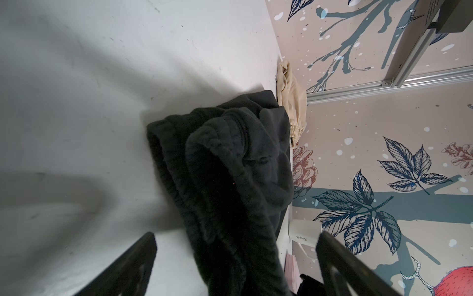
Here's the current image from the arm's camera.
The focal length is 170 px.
In the approach direction, what's the distance between the fingertips and the black cloth near (220, 149)? Report lengths in cm. Reply in plain English.
=> The black cloth near (220, 149): 3.9 centimetres.
Compute the up-down displacement of the black cloth near (220, 149) from the gripper's pointing axis in the gripper frame. Report lengths in cm. Reply in plain English.
=> Estimate: 3.4 centimetres up.
How far left/right must the TCP travel to sit in line with the black cloth near (220, 149)? Report lengths in cm. Reply in plain English.
=> About 0.9 centimetres left.
